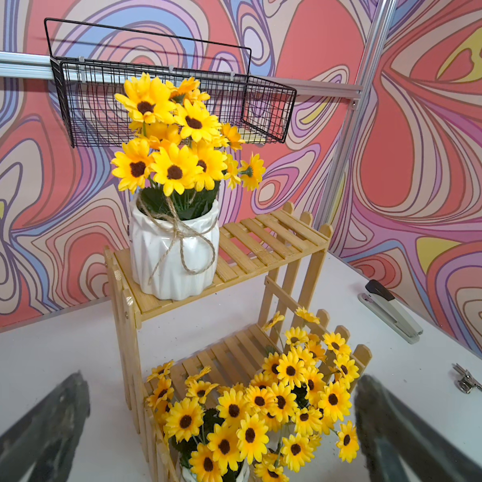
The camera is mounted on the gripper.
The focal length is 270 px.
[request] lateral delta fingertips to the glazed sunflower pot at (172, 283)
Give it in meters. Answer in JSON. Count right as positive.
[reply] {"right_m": -0.040}
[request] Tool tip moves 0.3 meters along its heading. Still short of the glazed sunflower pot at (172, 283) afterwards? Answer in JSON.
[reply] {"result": false}
